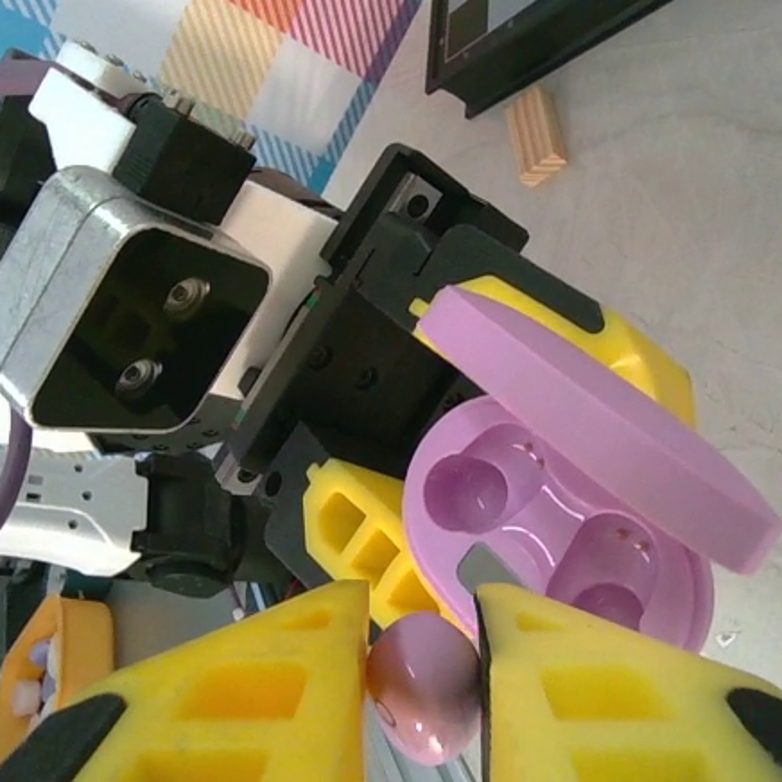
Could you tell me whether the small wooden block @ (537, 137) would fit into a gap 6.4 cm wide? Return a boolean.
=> true
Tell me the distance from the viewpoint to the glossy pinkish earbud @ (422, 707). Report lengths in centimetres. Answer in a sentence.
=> It's about 8.4 cm away.
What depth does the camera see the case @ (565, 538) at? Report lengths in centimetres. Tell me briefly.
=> Estimated at 11.8 cm.
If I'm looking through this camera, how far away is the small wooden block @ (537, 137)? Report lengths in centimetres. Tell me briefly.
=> Close to 43.7 cm.
